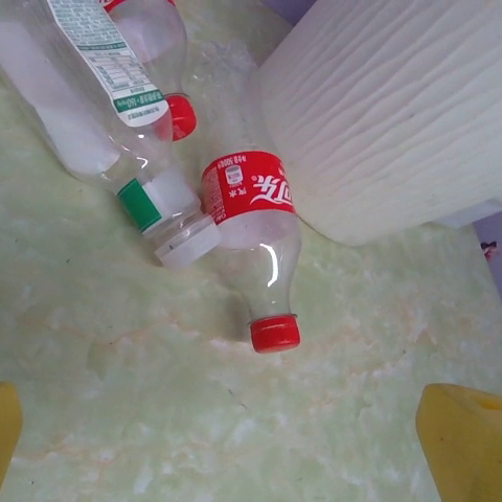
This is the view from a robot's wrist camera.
Query: If the green-and-white label at (115, 71) and the red cap at (275, 334) traded places, would the green-and-white label at (115, 71) then be on the right or left of the red cap at (275, 334) in the photo?
[A] right
[B] left
Result: [A]
Query: Splitting the picture with one vertical line so the red cap at (275, 334) and the green-and-white label at (115, 71) land on different sides, which side gets the red cap at (275, 334): left or right?
[A] left
[B] right
Result: [B]
Query: A curtain is lowered over the photo from its top edge. Which of the green-and-white label at (115, 71) or the red cap at (275, 334) gets covered first?
[A] the red cap
[B] the green-and-white label
Result: [B]
